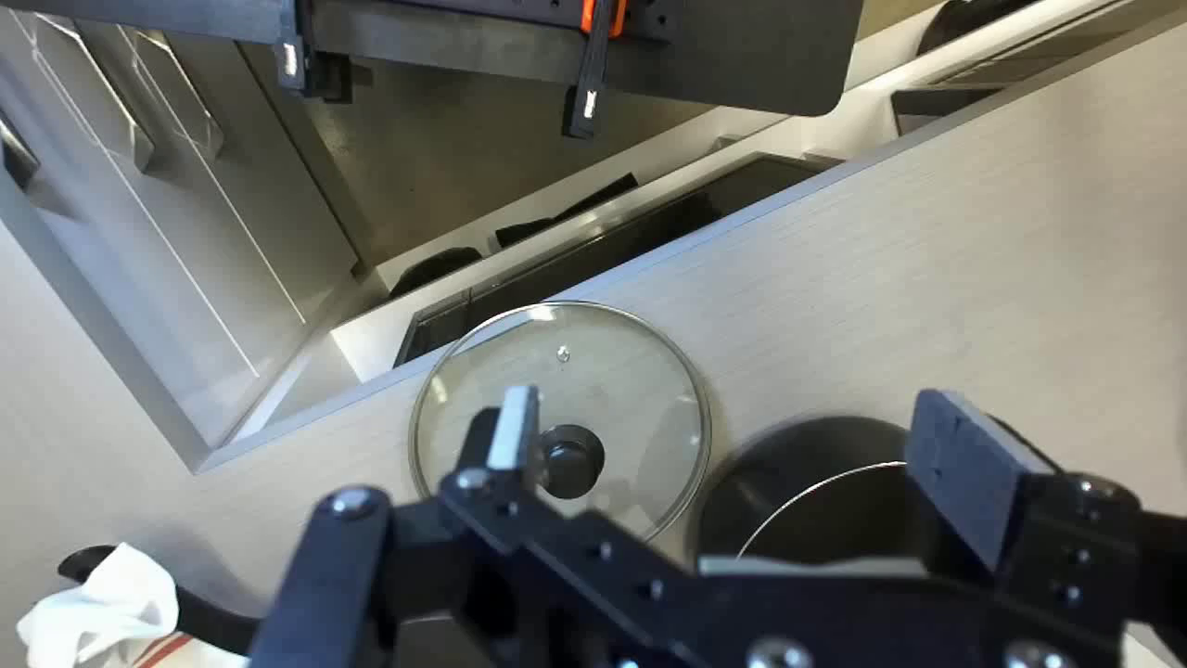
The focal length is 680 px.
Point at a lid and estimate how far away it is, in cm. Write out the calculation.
Position in the image: (624, 406)
Edge pixels: (425, 383), (707, 439)
Apparent size = sqrt((707 - 425)^2 + (439 - 383)^2) = 288 px
True size: about 23.8 cm
Depth = focal length * true size / apparent size = 680 * 23.8 / 288 = 56.2 cm
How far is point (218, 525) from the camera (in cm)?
56.8
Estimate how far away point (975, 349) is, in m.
0.588
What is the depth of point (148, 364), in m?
0.605
